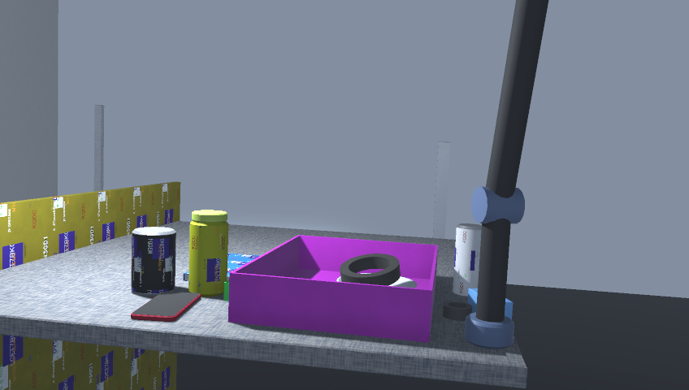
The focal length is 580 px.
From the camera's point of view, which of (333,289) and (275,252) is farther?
(275,252)

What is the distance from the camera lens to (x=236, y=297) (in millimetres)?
872

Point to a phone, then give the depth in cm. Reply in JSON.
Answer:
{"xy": [166, 306], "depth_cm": 91.4}

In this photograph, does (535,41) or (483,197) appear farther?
(483,197)

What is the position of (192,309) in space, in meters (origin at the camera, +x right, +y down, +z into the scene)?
(-0.243, 0.183, 0.931)

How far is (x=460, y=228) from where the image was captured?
1.082 m

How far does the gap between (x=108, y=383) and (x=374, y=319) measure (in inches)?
40.74

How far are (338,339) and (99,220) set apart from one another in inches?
35.38

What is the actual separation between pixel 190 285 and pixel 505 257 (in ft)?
1.762

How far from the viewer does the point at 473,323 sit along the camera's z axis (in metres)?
0.818

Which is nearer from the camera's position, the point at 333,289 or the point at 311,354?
the point at 311,354

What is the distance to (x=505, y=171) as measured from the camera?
2.588 ft

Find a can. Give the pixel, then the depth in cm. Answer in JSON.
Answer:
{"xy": [466, 258], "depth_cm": 107.6}

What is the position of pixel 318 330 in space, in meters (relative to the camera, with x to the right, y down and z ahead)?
(-0.037, 0.198, 0.853)

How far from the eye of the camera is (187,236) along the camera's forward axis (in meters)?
1.636

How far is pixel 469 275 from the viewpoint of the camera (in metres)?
1.077

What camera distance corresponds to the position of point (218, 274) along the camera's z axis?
3.316 ft

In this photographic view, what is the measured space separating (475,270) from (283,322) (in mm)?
400

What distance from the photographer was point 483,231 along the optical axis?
2.696 feet
